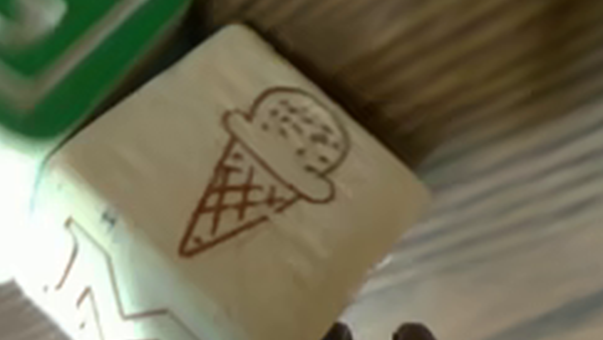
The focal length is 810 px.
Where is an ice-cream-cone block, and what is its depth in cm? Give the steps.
Pixel: (227, 207)
Edges: (97, 122), (324, 333)
Size in the image = sqrt((324 - 97)**2 + (333 - 122)**2) = 310 px
Actual size ~ 3.1 cm
Depth = focal length * actual size / size in the image = 810 * 3.1 / 310 = 8.1 cm
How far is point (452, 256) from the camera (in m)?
0.110
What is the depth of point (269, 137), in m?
0.089
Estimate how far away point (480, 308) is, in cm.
11.5
